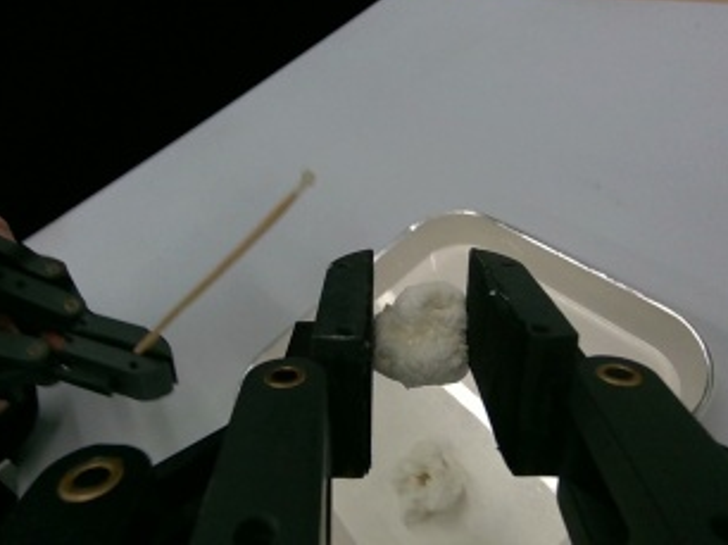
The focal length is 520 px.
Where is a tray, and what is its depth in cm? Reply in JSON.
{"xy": [629, 327], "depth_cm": 19.9}
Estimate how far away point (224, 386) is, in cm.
26.6
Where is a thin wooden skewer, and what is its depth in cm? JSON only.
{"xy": [284, 203], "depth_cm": 34.1}
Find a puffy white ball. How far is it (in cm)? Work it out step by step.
Position in the image: (422, 360)
Edges: (417, 284), (422, 384)
Size in the image = sqrt((422 - 417)**2 + (384 - 284)**2) = 100 px
Real size ~ 1.8 cm
Distance from the camera = focal length * real size / size in the image = 520 * 1.8 / 100 = 9.4 cm
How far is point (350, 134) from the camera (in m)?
0.393
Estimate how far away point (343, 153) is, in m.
0.379
